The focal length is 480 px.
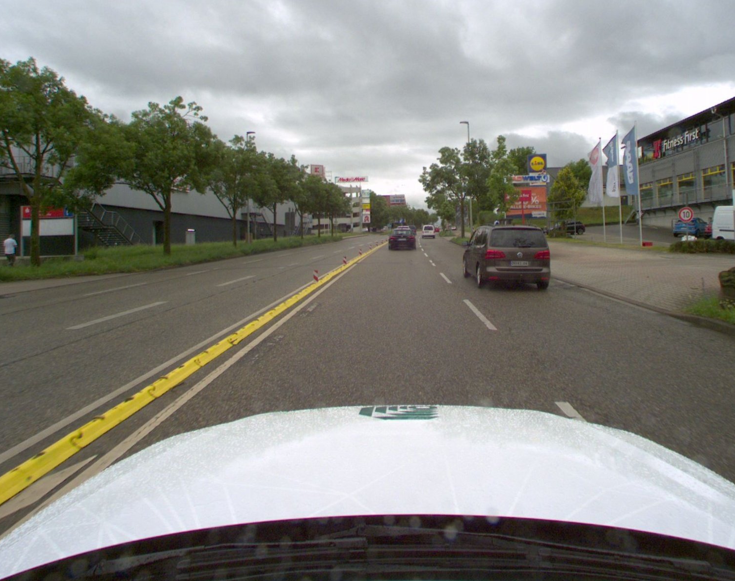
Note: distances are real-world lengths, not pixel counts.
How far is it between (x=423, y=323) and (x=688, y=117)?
47529 mm

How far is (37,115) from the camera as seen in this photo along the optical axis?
1847cm

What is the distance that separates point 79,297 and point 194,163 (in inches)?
571

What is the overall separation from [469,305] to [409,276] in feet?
17.7

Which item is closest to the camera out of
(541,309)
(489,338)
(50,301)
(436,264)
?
(489,338)

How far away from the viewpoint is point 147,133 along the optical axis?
2621 cm

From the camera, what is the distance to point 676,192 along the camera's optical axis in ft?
152

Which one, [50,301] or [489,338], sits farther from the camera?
[50,301]

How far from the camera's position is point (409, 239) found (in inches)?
1206

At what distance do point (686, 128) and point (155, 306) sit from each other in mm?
52296

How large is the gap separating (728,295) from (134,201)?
47560 mm

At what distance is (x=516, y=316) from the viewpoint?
7938 mm

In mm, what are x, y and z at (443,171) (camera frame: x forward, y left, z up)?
(42169, -6959, 10765)

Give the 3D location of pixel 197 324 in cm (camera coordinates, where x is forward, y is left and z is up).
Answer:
(819, 279, -52)

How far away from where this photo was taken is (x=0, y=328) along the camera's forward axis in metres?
8.83

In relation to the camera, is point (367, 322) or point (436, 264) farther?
point (436, 264)

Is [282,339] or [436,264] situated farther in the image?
[436,264]

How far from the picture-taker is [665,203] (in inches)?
1801

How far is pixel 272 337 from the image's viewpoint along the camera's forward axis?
690 cm

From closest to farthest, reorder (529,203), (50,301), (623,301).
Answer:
1. (623,301)
2. (50,301)
3. (529,203)

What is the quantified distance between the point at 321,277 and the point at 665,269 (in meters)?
9.73

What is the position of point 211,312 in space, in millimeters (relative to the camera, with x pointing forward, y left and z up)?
(9316, 2919, -368)

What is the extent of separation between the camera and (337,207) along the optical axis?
6373 centimetres
